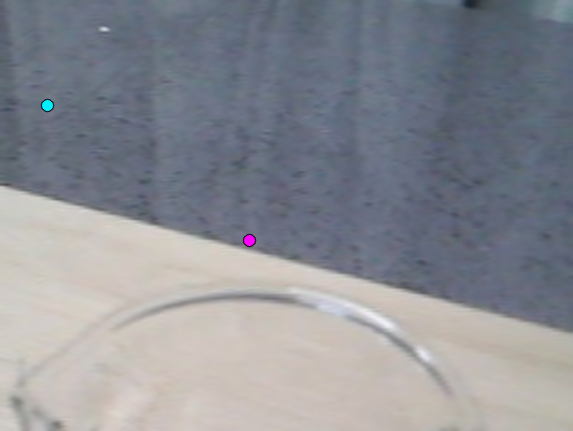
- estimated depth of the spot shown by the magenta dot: 28.0 cm.
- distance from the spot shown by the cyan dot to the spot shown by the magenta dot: 13.0 cm.
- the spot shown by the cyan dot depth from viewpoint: 36.2 cm.
